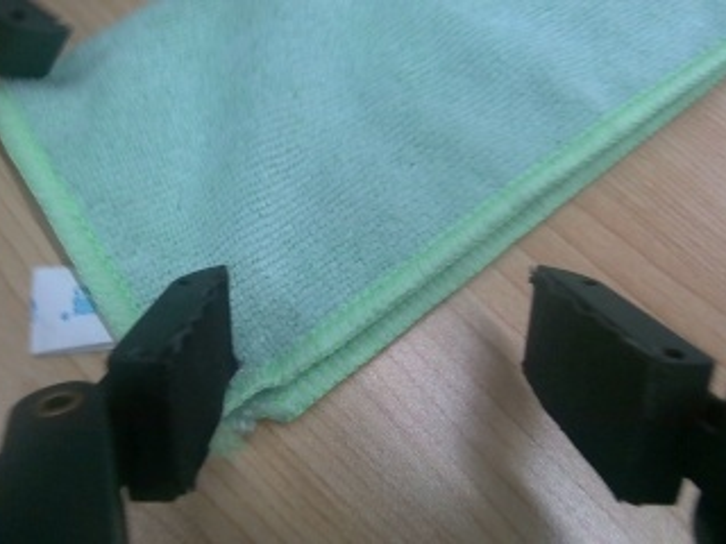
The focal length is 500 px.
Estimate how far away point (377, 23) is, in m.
0.149
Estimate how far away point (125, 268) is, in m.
0.104
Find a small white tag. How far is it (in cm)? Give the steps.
Location: (69, 332)
Opposite edges: (71, 273), (71, 352)
Size in the image = 352 - 273 = 79 px
Physical size ≈ 1.9 cm
Depth = focal length · physical size / size in the image = 500 · 1.9 / 79 = 12.0 cm
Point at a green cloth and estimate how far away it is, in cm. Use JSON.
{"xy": [325, 143], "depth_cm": 12.4}
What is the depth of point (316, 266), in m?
0.104
